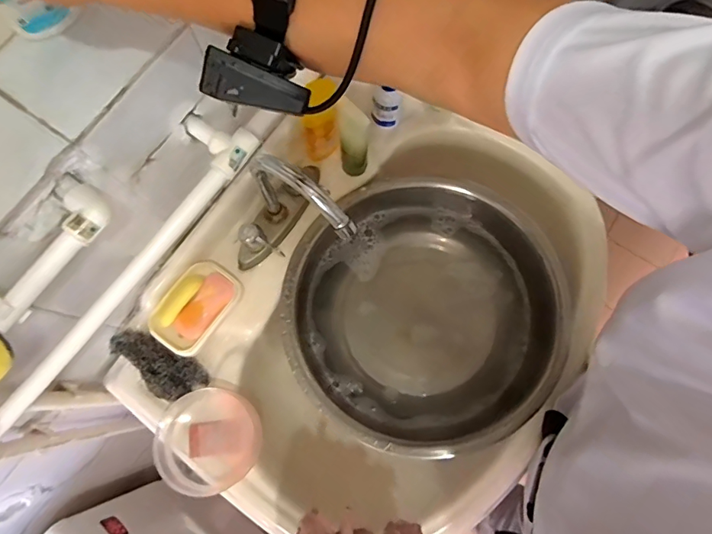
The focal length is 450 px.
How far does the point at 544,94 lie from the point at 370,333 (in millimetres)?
501

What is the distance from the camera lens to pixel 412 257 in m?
0.701

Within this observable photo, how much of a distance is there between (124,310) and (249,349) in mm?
174

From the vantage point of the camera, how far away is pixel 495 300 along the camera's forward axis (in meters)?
0.671

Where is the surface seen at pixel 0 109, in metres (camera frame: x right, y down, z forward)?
(-0.307, -0.136, 0.392)

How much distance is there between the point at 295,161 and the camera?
2.201 ft

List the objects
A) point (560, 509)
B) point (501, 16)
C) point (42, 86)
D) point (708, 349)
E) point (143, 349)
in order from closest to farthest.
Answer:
point (708, 349) → point (501, 16) → point (560, 509) → point (42, 86) → point (143, 349)

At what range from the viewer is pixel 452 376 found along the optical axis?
2.190 ft

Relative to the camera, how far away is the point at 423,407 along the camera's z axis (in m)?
0.646

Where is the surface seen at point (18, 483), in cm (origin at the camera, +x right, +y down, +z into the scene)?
(-48.1, 30.8, 64.6)

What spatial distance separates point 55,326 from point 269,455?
1.076 feet

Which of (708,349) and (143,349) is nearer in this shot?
(708,349)

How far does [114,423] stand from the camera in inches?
26.83

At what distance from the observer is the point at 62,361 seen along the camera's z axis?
0.505 meters

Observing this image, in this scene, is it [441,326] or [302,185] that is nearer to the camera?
[302,185]

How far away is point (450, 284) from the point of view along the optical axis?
27.22 inches

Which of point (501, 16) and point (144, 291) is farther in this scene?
point (144, 291)

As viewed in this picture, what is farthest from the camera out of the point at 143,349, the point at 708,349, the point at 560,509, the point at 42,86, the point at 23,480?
the point at 23,480

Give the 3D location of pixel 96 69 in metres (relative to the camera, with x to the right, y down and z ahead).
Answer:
(-0.233, -0.178, 0.408)

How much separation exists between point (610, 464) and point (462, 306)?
1.274ft

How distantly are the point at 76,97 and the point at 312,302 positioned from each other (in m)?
0.393

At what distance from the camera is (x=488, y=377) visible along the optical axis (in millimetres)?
649

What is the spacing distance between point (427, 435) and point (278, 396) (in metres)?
0.228
